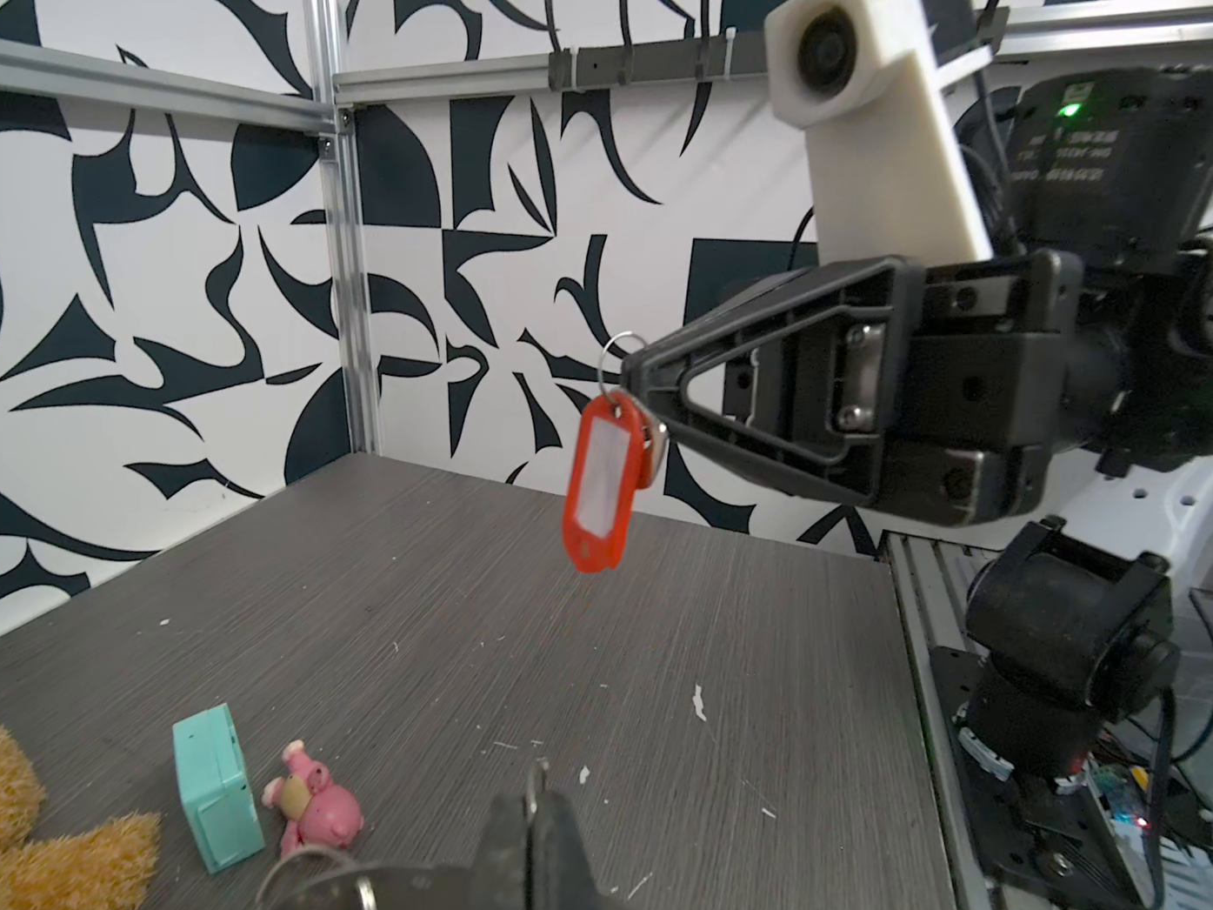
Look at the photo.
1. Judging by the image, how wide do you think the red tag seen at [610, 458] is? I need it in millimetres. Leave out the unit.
18
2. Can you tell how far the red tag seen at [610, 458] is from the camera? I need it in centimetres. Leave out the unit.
15.2
